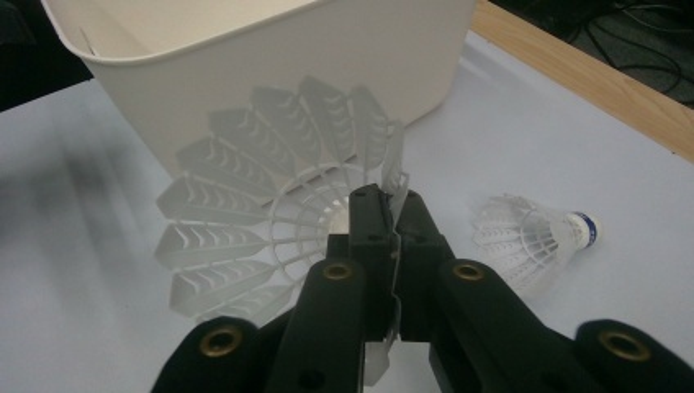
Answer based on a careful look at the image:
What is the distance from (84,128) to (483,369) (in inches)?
15.48

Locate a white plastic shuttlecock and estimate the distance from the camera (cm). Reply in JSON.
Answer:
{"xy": [262, 221], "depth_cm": 16.7}

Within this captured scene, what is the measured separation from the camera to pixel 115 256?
25.7 centimetres

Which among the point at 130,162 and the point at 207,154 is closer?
the point at 207,154

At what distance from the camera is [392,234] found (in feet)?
0.276

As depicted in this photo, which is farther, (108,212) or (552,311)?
(108,212)

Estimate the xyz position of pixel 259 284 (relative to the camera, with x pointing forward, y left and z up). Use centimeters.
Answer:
(15.7, 3.8, -3.9)

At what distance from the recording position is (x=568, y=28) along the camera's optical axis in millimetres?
1418

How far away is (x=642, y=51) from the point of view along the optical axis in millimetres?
1376

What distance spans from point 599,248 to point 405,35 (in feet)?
0.657

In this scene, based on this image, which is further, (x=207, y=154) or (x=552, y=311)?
(x=552, y=311)

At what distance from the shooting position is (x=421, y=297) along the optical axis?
79mm

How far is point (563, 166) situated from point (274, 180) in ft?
0.816

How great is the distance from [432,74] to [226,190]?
19.1cm

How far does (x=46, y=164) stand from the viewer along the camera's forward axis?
1.008 feet

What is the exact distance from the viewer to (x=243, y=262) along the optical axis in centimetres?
15.9

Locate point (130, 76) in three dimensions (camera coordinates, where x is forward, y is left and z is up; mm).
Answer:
(146, 90, 50)

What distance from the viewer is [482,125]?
31.9cm
